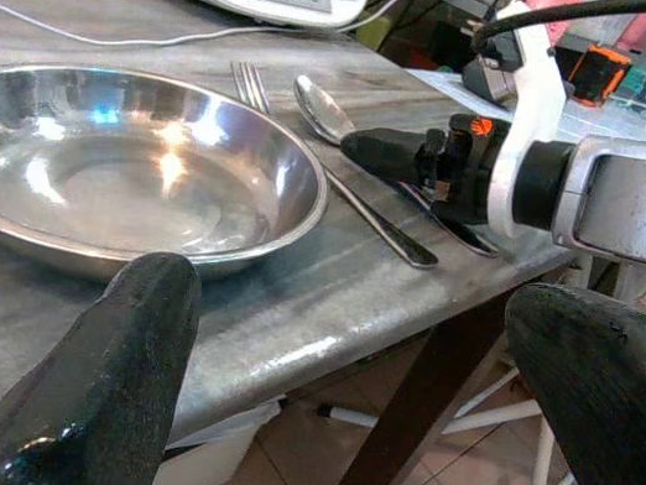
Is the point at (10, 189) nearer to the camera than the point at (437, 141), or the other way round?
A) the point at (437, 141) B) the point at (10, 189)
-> B)
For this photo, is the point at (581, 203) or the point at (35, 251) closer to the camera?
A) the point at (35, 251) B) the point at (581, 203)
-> A)
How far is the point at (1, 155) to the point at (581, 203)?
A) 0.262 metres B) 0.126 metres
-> A)
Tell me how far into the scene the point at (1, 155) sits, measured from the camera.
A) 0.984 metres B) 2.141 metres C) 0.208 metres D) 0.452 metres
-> C)
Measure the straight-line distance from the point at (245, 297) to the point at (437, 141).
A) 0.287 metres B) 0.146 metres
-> B)
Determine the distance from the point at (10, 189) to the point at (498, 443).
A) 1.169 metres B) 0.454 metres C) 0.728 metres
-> A)
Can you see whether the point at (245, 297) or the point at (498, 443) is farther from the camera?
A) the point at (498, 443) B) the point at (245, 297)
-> A)
